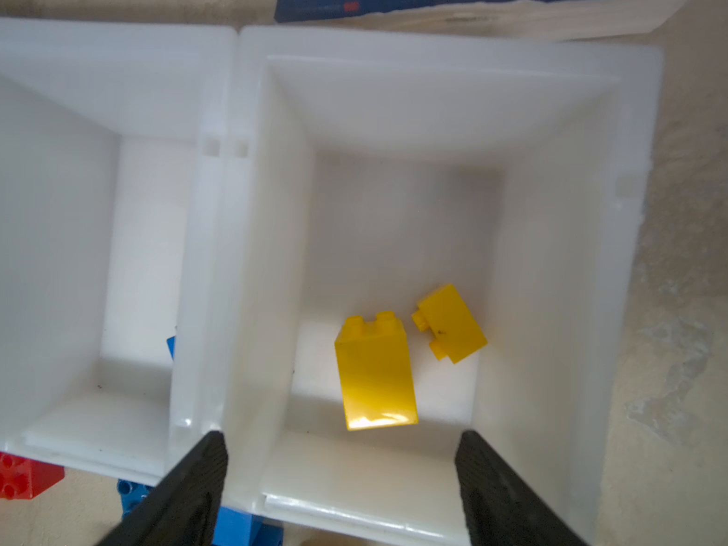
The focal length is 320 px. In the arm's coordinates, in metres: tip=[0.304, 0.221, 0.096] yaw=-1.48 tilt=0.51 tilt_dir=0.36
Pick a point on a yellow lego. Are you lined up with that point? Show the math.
Yellow lego: at (370, 345)
Where the gripper would land: (354, 398)
Error right in the image ≈ 0.007 m
Error up in the image ≈ 0.021 m
Image right, in the arm's axes = (cos(yaw), sin(yaw)) = (cos(-1.48), sin(-1.48)) = (0.091, -0.996)
Image up, in the arm's axes = (-sin(yaw), cos(yaw)) = (0.996, 0.091)
Move = error right × image right + error up × image up = 0.007 × (0.091, -0.996) + 0.021 × (0.996, 0.091) = (0.022, -0.005) m
Target = tip + move = (0.304, 0.221) + (0.022, -0.005) = (0.326, 0.216) m
Distance to move = √(0.022² + (-0.005)²) = 0.023 m
Lined up (within 0.02 m)? 0.023 ≥ 0.02, so no
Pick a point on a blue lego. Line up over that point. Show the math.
Blue lego: at (271, 539)
Where the gripper would land: (354, 398)
Error right in the image ≈ -0.050 m
Error up in the image ≈ -0.086 m
Image right, in the arm's axes = (cos(yaw), sin(yaw)) = (cos(-1.48), sin(-1.48)) = (0.091, -0.996)
Image up, in the arm's axes = (-sin(yaw), cos(yaw)) = (0.996, 0.091)
Move = error right × image right + error up × image up = -0.050 × (0.091, -0.996) + (-0.086) × (0.996, 0.091) = (-0.090, 0.042) m
Target = tip + move = (0.304, 0.221) + (-0.090, 0.042) = (0.214, 0.263) m
Distance to move = √((-0.090)² + 0.042²) = 0.099 m
Lined up before the move (within 0.02 m)? 0.099 ≥ 0.02, so no
